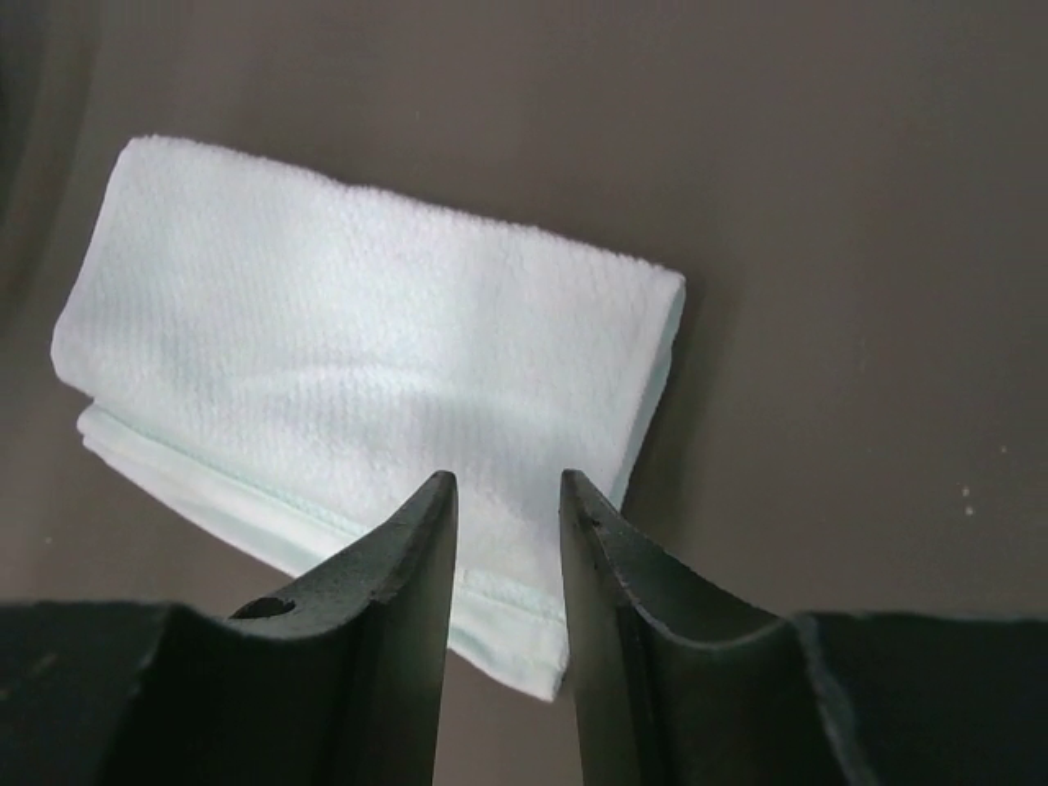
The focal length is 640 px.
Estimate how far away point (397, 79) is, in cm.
26.2
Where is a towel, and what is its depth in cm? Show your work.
Pixel: (292, 343)
Opposite edges: (285, 570), (414, 202)
Size in pixels = √((414 − 285)² + (570 − 202)²) = 390 px
True size ≈ 14.6 cm
Depth = focal length × true size / size in pixels = 640 × 14.6 / 390 = 24.0 cm
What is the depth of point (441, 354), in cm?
21.9
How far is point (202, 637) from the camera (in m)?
0.035
